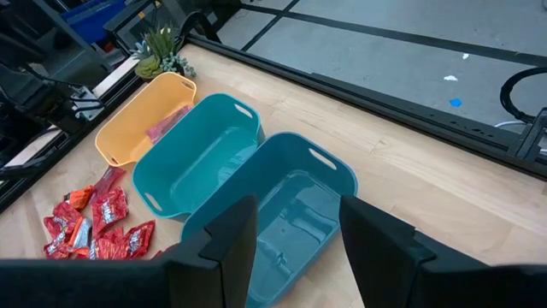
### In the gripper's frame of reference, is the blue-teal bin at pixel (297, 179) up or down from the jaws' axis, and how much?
Down 121 mm

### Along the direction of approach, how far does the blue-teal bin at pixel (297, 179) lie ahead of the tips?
Around 277 mm

